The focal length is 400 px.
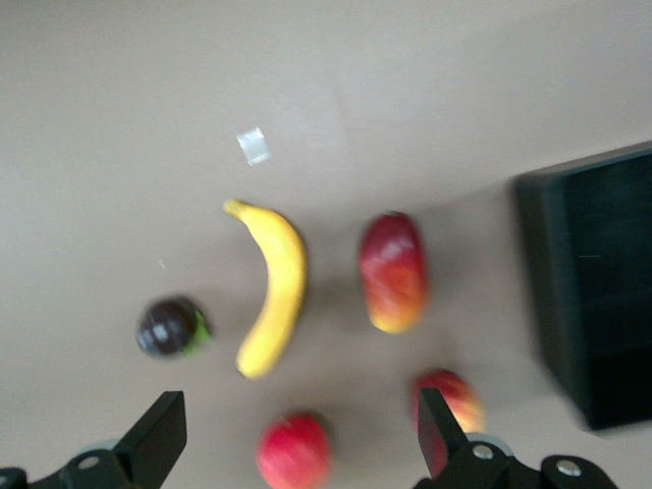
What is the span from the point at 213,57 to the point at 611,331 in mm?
509

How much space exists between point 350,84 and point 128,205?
25.9cm

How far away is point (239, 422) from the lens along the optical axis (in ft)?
1.54

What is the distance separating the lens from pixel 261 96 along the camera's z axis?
0.38m

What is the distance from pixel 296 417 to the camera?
44.7 centimetres

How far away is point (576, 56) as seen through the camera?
14.52 inches

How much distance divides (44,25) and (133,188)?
168mm

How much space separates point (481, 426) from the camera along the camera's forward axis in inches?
18.31

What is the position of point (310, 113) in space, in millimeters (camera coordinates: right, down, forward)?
(-19, -133, 386)

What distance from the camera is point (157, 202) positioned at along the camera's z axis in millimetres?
410

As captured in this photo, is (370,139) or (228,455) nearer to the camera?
(370,139)

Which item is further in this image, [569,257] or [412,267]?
[569,257]

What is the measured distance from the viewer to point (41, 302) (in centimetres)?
43.8

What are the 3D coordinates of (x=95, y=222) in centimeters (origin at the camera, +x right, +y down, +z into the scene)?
(-24.8, -2.8, 41.6)

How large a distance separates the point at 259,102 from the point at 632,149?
14.25 inches

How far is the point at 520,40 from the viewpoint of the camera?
0.37 metres

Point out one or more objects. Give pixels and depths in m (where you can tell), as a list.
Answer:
- apple (452, 400)
- pomegranate (293, 450): 0.410 m

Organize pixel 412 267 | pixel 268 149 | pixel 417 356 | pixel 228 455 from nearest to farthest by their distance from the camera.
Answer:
1. pixel 412 267
2. pixel 268 149
3. pixel 417 356
4. pixel 228 455
